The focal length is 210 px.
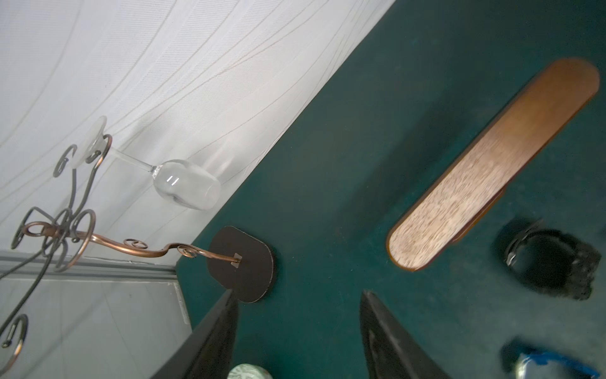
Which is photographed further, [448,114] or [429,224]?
[448,114]

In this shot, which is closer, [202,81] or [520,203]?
[520,203]

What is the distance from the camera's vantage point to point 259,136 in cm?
54.0

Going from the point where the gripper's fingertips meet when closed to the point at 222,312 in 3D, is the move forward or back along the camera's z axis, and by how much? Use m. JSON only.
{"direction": "back", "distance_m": 0.017}

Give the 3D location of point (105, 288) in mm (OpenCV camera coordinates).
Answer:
(-452, 231, 494)

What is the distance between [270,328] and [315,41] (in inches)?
23.03

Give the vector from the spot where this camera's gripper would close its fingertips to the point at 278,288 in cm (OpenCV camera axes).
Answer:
(-4.2, 15.0, 33.6)

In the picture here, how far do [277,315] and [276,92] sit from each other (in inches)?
17.73

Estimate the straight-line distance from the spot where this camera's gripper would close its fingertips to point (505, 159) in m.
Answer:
0.216

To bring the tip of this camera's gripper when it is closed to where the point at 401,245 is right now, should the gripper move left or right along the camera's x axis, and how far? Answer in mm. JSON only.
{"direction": "right", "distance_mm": 100}

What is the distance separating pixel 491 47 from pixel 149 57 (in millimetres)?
586

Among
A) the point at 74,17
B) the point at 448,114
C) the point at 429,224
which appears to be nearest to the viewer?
the point at 429,224

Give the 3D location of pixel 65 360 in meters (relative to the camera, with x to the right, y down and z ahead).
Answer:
(-0.405, 0.289, 0.367)

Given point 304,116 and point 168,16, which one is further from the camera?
point 304,116

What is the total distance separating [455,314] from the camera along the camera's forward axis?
28.7 centimetres

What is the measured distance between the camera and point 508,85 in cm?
34.5

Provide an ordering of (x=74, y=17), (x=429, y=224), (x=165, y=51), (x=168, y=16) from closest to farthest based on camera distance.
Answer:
(x=429, y=224) < (x=74, y=17) < (x=168, y=16) < (x=165, y=51)

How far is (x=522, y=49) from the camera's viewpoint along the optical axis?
1.155 feet

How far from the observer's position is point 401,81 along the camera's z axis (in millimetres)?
446

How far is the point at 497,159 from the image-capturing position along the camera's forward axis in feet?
0.623

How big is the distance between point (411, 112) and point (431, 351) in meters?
0.366

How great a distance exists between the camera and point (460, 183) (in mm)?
198

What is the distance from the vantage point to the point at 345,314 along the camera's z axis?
1.161 feet

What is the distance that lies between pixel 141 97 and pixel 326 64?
411mm

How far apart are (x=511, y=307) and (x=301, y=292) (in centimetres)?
30.0

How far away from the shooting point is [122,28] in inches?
12.00

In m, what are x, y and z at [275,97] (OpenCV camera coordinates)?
(-0.057, -0.192, 0.508)
